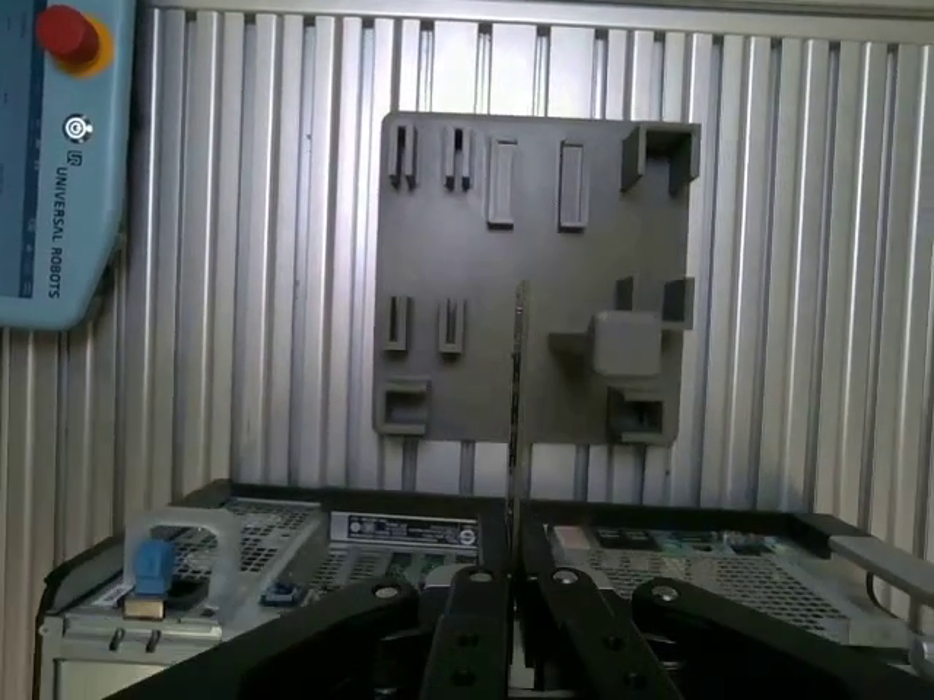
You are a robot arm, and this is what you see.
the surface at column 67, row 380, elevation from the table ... 0 millimetres
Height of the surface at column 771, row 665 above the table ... 308 millimetres
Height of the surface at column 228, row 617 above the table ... 160 millimetres
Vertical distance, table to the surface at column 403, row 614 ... 294 millimetres
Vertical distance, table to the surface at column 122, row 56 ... 38 millimetres
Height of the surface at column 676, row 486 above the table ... 0 millimetres
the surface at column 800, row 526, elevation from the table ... 30 millimetres
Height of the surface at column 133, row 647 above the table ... 169 millimetres
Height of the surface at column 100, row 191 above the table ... 38 millimetres
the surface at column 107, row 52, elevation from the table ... 41 millimetres
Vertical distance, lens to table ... 390 millimetres
